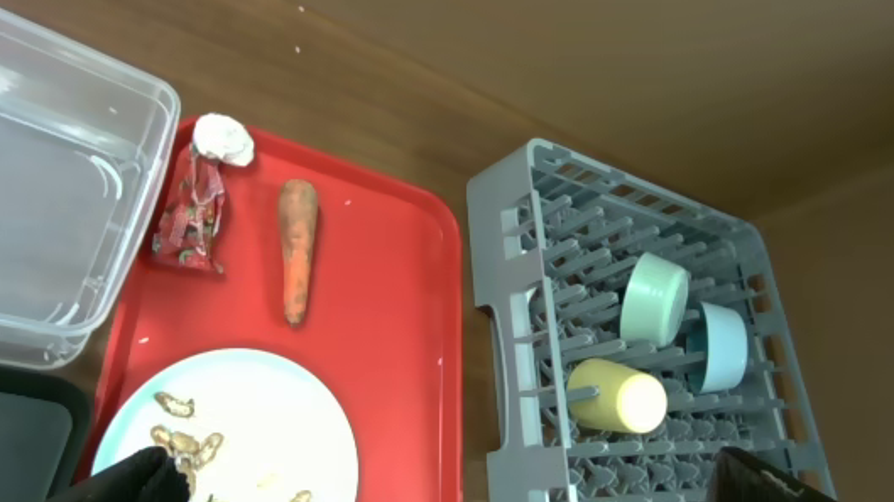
### Depth check: which is nearer the camera, the yellow cup at [619, 396] or the blue cup at [722, 343]?
The yellow cup.

### Could a parallel gripper set to 41 mm close around the green cup at [654, 298]? True or false?
False.

### From the camera, how far is the green cup at [654, 298]?
610 mm.

